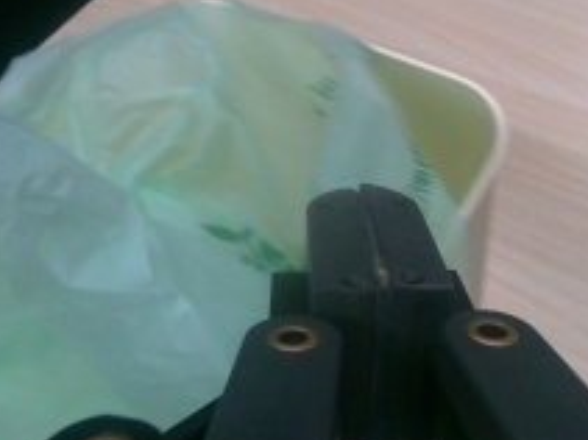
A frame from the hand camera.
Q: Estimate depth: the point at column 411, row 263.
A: about 0.086 metres
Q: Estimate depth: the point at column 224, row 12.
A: about 0.210 metres
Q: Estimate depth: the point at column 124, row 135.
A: about 0.208 metres
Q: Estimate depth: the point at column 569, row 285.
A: about 0.291 metres
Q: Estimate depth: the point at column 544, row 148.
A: about 0.334 metres
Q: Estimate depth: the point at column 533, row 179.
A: about 0.326 metres
